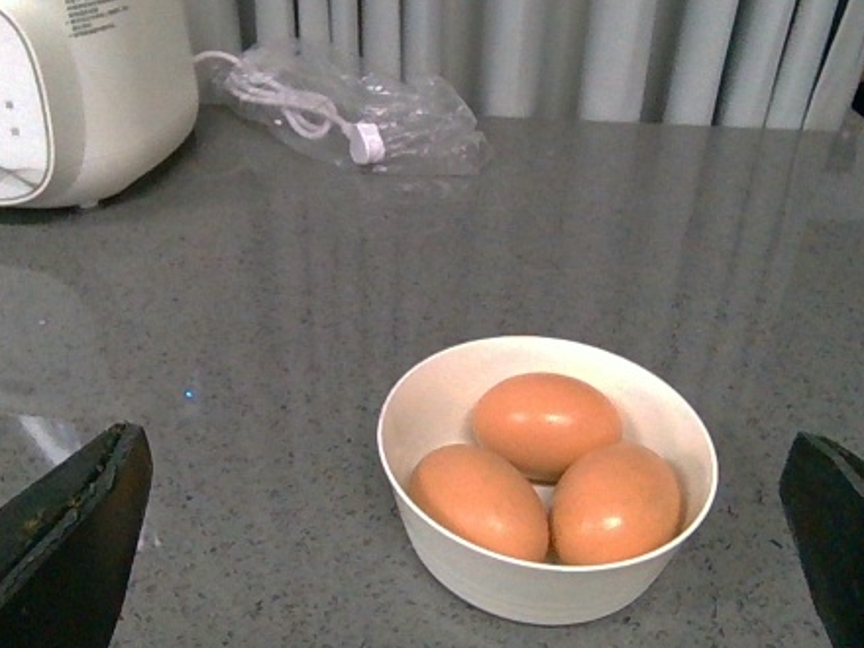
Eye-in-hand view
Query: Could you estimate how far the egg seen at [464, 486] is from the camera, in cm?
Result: 26.4 centimetres
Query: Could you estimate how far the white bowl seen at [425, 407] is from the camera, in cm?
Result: 31.1 centimetres
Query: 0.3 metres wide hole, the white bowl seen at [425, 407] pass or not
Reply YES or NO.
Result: YES
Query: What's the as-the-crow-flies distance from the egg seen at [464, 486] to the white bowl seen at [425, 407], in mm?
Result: 52 millimetres
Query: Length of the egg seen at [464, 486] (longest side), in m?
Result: 0.050 metres
